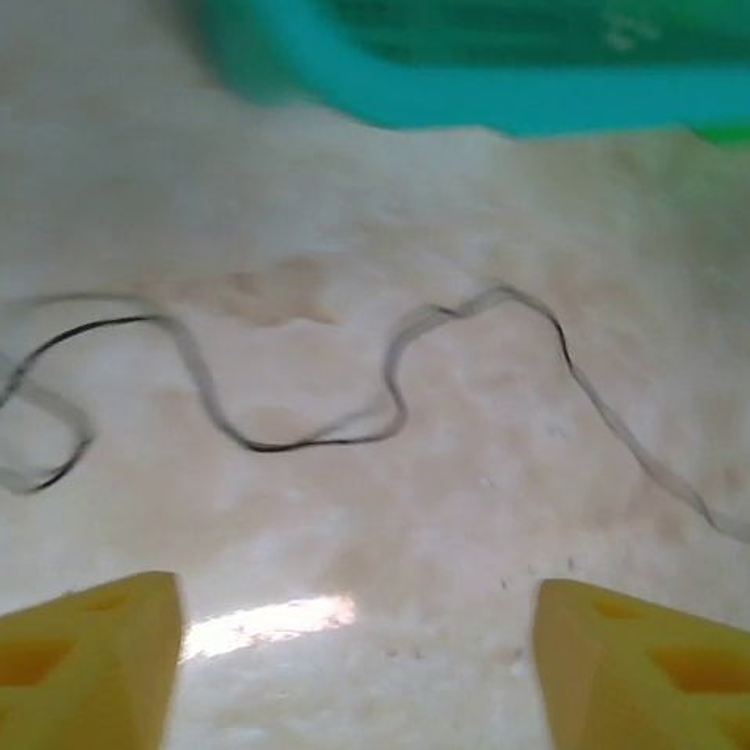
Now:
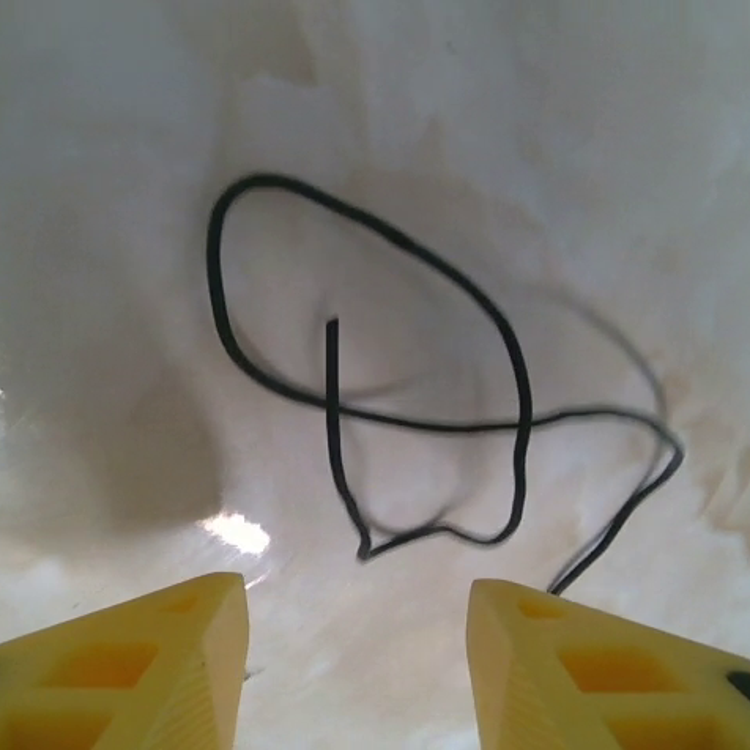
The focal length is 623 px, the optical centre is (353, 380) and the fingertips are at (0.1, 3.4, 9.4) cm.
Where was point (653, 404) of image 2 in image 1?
[133, 308]
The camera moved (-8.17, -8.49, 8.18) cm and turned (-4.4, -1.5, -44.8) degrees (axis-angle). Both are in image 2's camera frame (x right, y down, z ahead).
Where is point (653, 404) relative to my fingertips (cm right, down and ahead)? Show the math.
Same point in image 1: (133, 308)
Lens distortion: small
Without the rotation = (133, 308) rotated by (4.4, 1.5, 44.8) degrees = (279, 134)
Shift in x = 279 − 653 = -374 px
Pixels from centre = 279 − 353 = -74 px
Depth = (focal length × move right − pixels from centre × move ahead) ÷ shift = (623 × (-8.17) − (-74) × 8.18) ÷ (-374) = (-5089.91 − (-605.32)) ÷ (-374) = -4484.59 ÷ (-374) = 12.0 cm
Right of the camera = (x − centre x) × depth ÷ focal length = (653 − 353) × 12.0 ÷ 623 = 5.8 cm
Down from the camera = (y − centre y) × depth ÷ focal length = (404 − 380) × 12.0 ÷ 623 = 0.5 cm
Offset = (right, down, depth) − fingertips = (5.8, 0.5, 12.0) − (0.1, 3.4, 9.4) = (5.7, -2.9, 2.6) cm
Between the fingers? no
